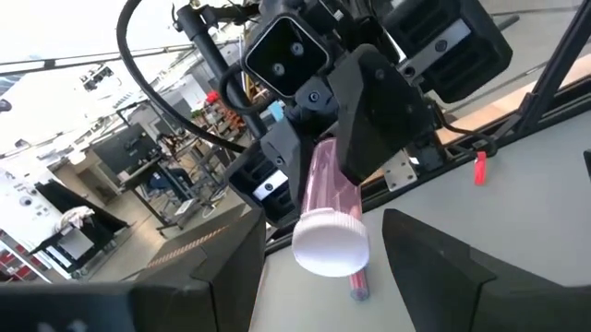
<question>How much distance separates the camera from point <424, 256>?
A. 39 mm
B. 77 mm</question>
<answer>B.</answer>
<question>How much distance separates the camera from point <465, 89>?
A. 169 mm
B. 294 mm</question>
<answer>A.</answer>
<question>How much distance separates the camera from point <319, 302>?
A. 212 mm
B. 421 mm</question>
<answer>B.</answer>
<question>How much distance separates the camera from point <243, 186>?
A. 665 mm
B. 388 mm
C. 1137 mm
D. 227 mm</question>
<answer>D.</answer>
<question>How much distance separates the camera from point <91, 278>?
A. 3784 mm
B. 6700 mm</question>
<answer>A.</answer>
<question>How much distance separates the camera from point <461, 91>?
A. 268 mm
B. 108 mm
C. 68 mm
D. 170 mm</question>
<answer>D.</answer>
